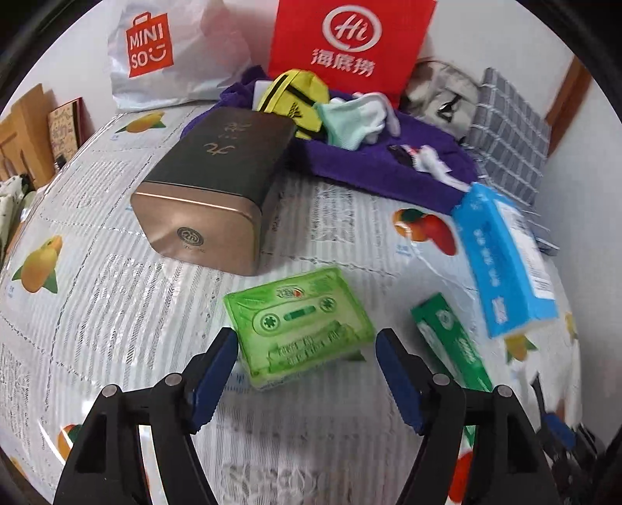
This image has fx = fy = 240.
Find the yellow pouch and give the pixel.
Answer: (292,97)
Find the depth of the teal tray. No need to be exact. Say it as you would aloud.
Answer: not in this picture
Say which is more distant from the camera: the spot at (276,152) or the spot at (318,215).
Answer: the spot at (318,215)
